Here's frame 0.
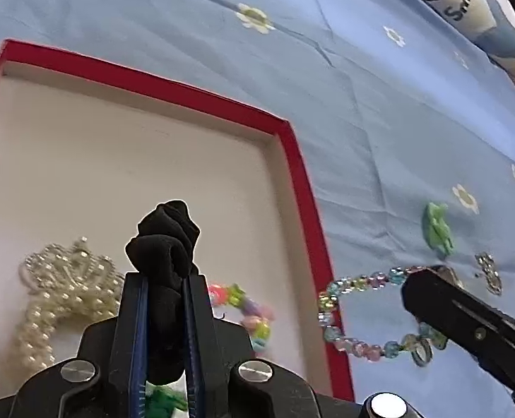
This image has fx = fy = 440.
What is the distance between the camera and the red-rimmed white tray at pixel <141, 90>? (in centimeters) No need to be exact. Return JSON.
{"answer_cm": 28}
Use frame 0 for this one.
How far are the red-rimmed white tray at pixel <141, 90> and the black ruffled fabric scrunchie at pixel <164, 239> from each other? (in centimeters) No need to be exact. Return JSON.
{"answer_cm": 18}
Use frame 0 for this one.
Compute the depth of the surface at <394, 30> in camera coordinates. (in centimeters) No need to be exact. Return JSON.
{"answer_cm": 69}
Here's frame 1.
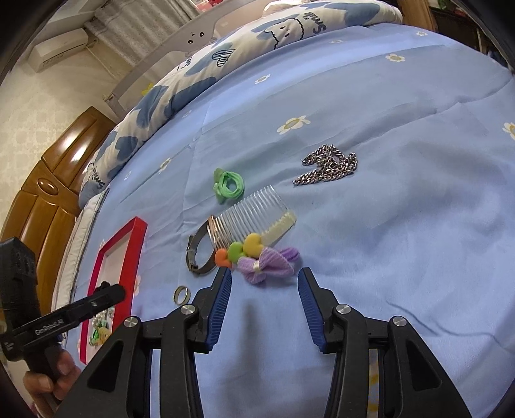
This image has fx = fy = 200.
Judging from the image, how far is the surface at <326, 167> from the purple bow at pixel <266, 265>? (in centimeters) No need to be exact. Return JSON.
{"answer_cm": 12}
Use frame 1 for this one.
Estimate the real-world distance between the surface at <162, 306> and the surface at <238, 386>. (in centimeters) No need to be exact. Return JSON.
{"answer_cm": 13}
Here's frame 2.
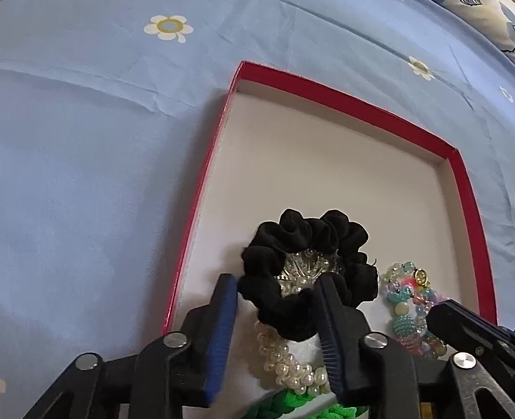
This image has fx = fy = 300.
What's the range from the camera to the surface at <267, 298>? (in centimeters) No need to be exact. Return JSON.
{"answer_cm": 12}
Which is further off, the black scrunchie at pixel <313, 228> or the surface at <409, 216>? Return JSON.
{"answer": "surface at <409, 216>"}
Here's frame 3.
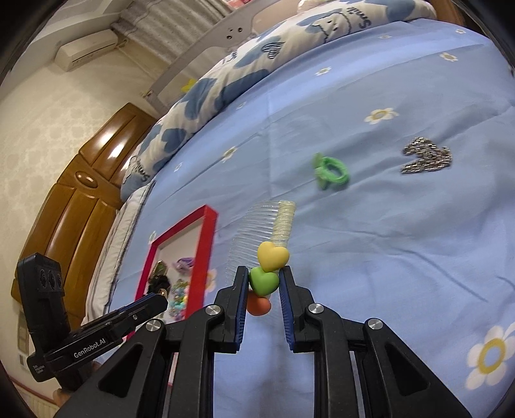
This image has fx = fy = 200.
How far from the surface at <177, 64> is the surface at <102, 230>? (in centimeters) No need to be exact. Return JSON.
{"answer_cm": 135}
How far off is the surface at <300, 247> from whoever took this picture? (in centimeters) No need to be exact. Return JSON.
{"answer_cm": 20}
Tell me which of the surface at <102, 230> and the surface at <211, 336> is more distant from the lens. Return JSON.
{"answer": "surface at <102, 230>"}
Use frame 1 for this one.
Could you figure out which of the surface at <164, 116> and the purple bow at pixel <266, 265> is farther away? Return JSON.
{"answer": "surface at <164, 116>"}
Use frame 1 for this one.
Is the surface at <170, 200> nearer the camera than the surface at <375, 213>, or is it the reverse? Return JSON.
{"answer": "surface at <375, 213>"}
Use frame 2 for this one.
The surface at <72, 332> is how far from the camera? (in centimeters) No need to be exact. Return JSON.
{"answer_cm": 12}
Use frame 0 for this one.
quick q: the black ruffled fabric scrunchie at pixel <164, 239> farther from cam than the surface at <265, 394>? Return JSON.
{"answer": true}
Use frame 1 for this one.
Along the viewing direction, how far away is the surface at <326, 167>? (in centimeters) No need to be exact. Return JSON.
{"answer_cm": 19}
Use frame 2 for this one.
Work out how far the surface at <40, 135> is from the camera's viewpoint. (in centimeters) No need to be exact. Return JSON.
{"answer_cm": 16}
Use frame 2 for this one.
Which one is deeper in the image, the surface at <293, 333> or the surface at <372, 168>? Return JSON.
{"answer": "surface at <372, 168>"}
